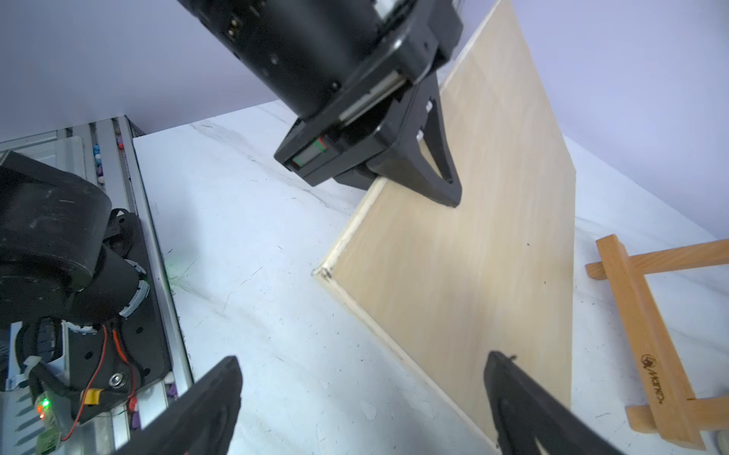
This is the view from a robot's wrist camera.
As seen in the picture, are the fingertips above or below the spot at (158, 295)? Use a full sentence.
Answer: The fingertips appear below the spot at (158, 295) in the picture.
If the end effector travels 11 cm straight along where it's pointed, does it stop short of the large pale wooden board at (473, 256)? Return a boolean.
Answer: False
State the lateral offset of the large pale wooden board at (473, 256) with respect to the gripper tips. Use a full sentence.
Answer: To line the gripper up with the large pale wooden board at (473, 256), it needs to move 7.5 cm right.
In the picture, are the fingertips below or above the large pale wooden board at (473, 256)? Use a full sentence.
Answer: The fingertips appear below the large pale wooden board at (473, 256) in the picture.
